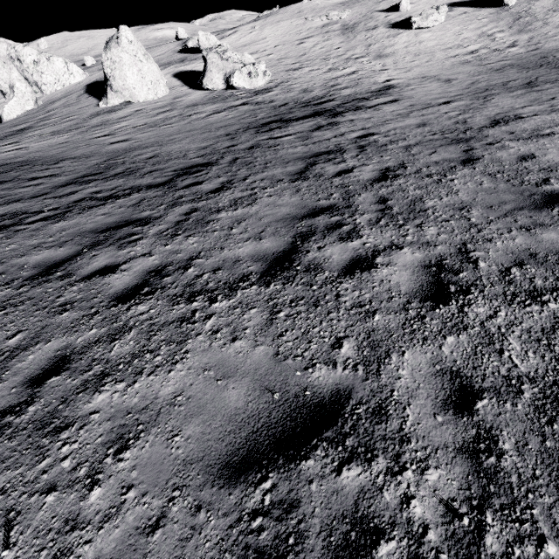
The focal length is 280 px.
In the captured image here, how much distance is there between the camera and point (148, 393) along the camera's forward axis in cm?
271

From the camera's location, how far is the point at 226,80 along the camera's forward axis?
2167 centimetres

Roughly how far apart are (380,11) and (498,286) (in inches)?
1857

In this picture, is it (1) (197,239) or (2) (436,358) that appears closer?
(2) (436,358)

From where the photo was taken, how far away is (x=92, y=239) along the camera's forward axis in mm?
5730

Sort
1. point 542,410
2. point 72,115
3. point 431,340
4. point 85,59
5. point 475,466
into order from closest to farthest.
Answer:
point 475,466 → point 542,410 → point 431,340 → point 72,115 → point 85,59

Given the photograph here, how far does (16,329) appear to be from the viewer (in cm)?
371

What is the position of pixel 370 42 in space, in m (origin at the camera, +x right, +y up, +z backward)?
(9.32, 24.21, -28.53)

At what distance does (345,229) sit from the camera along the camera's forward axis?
15.9ft

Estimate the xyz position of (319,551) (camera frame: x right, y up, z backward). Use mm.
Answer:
(245, -1674, -1720)

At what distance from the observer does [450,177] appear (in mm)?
6133

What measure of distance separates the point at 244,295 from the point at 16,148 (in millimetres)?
21704

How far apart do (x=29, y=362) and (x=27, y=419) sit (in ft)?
2.76

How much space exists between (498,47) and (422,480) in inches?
1390

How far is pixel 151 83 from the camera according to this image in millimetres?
22656

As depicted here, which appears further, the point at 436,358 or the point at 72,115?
the point at 72,115

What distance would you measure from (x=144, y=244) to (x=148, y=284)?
1408 millimetres

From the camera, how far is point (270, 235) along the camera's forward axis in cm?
498

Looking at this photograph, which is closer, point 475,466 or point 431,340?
point 475,466

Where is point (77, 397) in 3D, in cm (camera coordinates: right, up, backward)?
(-200, -117, -276)

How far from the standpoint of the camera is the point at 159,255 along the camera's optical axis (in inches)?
192

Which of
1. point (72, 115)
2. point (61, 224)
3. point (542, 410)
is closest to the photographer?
point (542, 410)

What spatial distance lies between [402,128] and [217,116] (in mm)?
11120
